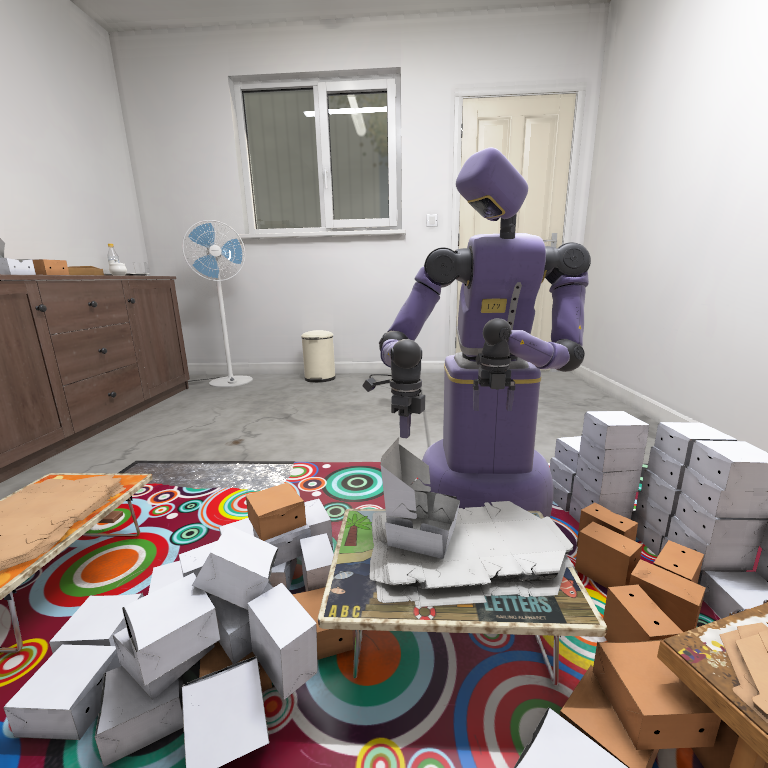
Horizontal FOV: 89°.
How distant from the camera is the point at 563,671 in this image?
0.78 meters

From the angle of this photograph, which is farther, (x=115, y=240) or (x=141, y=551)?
(x=115, y=240)

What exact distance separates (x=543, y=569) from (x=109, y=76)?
3.95 metres

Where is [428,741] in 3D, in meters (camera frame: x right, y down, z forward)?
(0.077, 0.615, 0.663)

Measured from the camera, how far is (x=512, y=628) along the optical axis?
0.66m

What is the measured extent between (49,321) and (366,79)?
259.9cm

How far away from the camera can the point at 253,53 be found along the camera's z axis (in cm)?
272.2

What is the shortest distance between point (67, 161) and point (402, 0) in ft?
7.73

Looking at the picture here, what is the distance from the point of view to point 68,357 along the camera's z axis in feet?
6.09

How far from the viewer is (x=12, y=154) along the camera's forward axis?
2.06m

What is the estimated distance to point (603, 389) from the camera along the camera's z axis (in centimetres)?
262.6

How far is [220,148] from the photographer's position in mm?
2893

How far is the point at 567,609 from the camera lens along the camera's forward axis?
69.1 cm

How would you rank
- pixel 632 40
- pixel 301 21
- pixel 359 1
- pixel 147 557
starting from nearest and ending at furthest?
pixel 147 557 → pixel 632 40 → pixel 359 1 → pixel 301 21

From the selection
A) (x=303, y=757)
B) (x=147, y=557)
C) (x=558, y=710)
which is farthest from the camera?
(x=147, y=557)

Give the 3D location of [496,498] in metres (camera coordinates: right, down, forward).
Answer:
(0.319, 0.324, 1.092)

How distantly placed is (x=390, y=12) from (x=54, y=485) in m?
3.32

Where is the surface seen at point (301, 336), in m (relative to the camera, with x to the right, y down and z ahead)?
(-0.639, -0.368, 2.986)

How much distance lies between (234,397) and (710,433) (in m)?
2.52

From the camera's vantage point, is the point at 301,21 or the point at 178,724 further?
the point at 301,21

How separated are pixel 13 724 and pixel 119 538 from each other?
578 mm

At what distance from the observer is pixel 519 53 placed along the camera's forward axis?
2641 mm

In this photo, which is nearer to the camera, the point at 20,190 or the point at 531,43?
the point at 20,190
